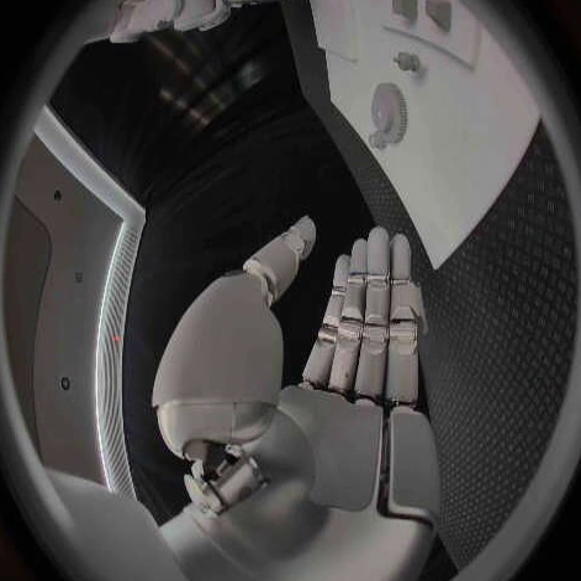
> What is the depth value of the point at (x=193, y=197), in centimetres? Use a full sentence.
The depth of the point at (x=193, y=197) is 129.2 cm.
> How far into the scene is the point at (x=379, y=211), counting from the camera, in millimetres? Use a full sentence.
The point at (x=379, y=211) appears at a camera distance of 261 mm.
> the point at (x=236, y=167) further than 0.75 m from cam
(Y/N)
Y
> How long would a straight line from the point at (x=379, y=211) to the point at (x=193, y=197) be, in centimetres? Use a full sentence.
In the real scene, the point at (x=379, y=211) and the point at (x=193, y=197) are separated by 156.6 cm, point to point.
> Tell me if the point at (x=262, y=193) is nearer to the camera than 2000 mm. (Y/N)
Y
